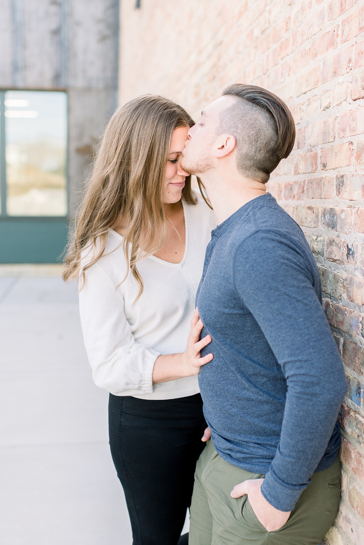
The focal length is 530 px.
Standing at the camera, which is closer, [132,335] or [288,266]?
[288,266]

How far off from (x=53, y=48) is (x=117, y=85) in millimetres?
1293

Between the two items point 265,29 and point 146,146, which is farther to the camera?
point 265,29

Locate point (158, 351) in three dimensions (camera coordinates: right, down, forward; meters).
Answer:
(-0.08, 0.26, 1.77)

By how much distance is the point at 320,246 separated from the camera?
1630 mm

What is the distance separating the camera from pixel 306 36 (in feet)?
5.68

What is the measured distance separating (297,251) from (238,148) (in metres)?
0.36

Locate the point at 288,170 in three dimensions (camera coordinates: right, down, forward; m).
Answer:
(0.39, -0.37, 1.97)

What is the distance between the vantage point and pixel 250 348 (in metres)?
1.28

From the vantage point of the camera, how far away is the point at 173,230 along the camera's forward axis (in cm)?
191

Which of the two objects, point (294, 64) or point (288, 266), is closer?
point (288, 266)

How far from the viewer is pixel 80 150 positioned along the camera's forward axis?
32.2 ft

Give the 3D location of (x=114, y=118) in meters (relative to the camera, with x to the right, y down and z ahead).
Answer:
(-0.22, -0.51, 1.78)

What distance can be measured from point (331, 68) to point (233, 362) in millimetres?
882

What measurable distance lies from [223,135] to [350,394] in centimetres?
76

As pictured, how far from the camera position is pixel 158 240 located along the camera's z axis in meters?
1.76

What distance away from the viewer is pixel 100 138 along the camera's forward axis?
2064 mm

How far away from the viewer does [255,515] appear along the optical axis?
127 cm

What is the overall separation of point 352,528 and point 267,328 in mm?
659

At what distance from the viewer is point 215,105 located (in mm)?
1432

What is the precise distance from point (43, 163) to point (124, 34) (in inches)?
110

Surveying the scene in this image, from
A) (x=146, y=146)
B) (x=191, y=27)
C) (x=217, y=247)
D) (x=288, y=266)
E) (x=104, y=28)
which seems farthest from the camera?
(x=104, y=28)

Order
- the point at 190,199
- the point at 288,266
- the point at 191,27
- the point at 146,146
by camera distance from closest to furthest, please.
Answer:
the point at 288,266
the point at 146,146
the point at 190,199
the point at 191,27
